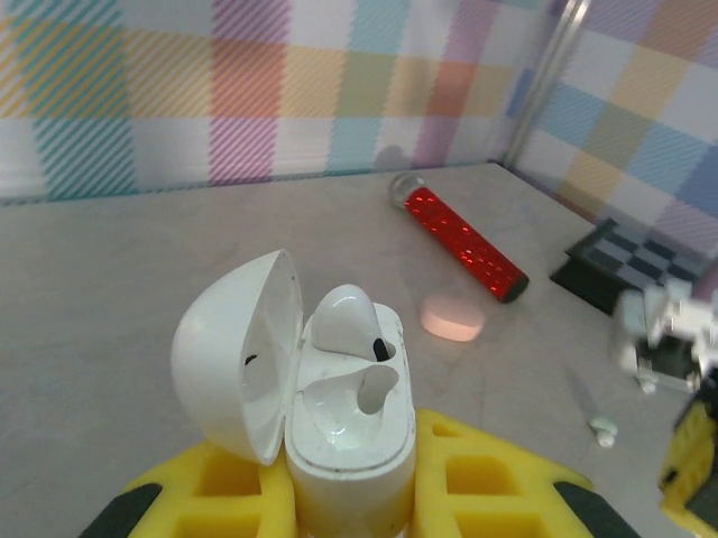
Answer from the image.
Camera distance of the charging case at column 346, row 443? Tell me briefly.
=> Approximately 6.4cm.
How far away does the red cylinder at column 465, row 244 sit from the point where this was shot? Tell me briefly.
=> It's about 51.1cm away.
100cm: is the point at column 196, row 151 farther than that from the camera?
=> Nope
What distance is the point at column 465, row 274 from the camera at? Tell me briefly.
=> It's about 51.6cm away.
